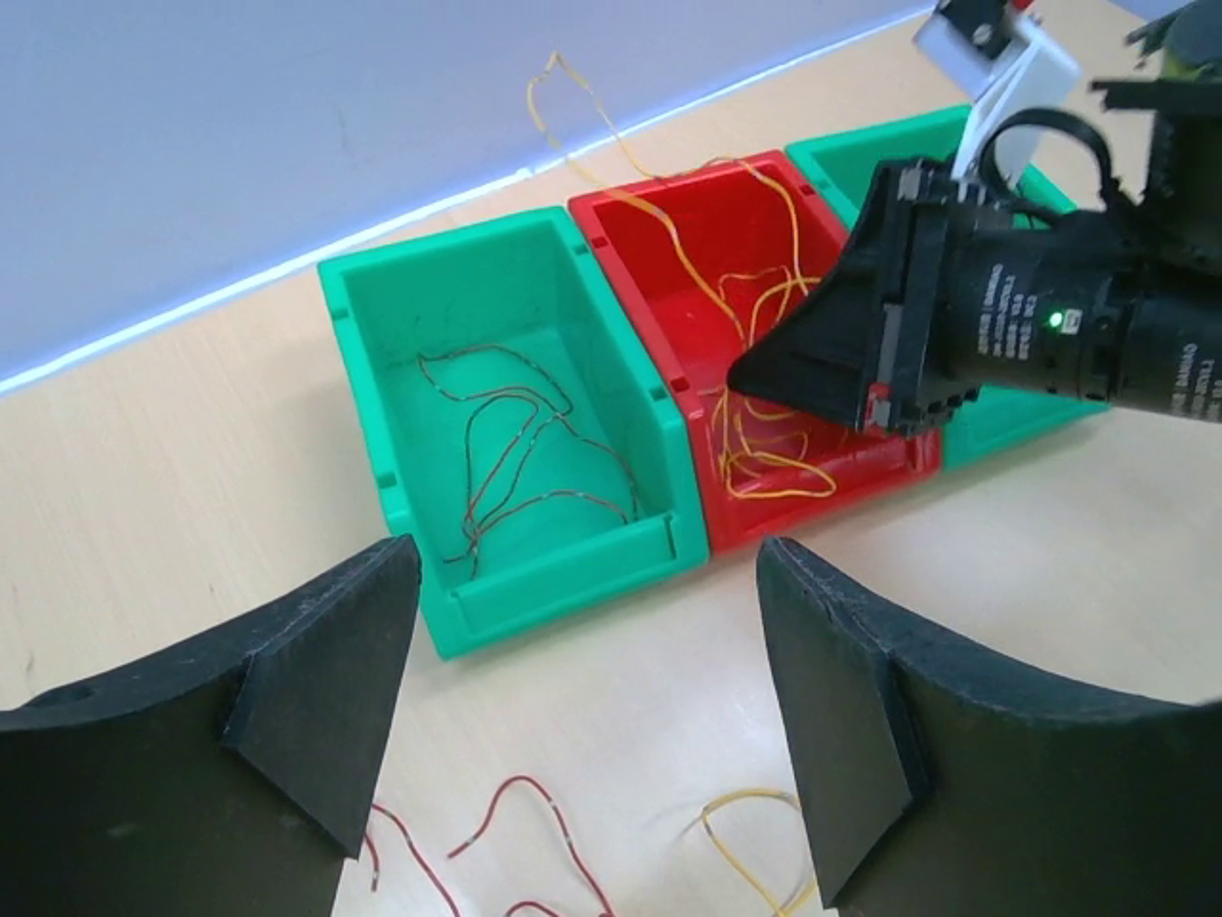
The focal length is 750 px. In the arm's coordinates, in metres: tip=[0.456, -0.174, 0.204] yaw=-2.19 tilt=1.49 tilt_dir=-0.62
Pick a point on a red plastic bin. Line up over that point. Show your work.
Red plastic bin: at (732, 220)
Going straight down, the gripper lands at: (598, 767)
Error right in the image ≈ 0.066 m
Error up in the image ≈ 0.250 m
Image right, in the arm's axes = (cos(yaw), sin(yaw)) = (cos(-2.19), sin(-2.19)) = (-0.580, -0.814)
Image up, in the arm's axes = (-sin(yaw), cos(yaw)) = (0.814, -0.580)
Move = error right * image right + error up * image up = 0.066 * (-0.580, -0.814) + 0.250 * (0.814, -0.580) = (0.165, -0.199) m
Target = tip + move = (0.456, -0.174) + (0.165, -0.199) = (0.621, -0.373) m
Distance to move = sqrt(0.165^2 + (-0.199)^2) = 0.259 m
Already lined up (within 0.02 m)? 0.259 >= 0.02, so no
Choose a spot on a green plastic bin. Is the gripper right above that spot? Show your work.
Green plastic bin: at (516, 281)
Going straight down, the gripper lands at: (598, 767)
Error right in the image ≈ -0.042 m
Error up in the image ≈ 0.212 m
Image right, in the arm's axes = (cos(yaw), sin(yaw)) = (cos(-2.19), sin(-2.19)) = (-0.580, -0.814)
Image up, in the arm's axes = (-sin(yaw), cos(yaw)) = (0.814, -0.580)
Move = error right * image right + error up * image up = -0.042 * (-0.580, -0.814) + 0.212 * (0.814, -0.580) = (0.197, -0.089) m
Target = tip + move = (0.456, -0.174) + (0.197, -0.089) = (0.653, -0.263) m
Distance to move = sqrt(0.197^2 + (-0.089)^2) = 0.216 m
Lined up (within 0.02 m)? 0.216 >= 0.02, so no
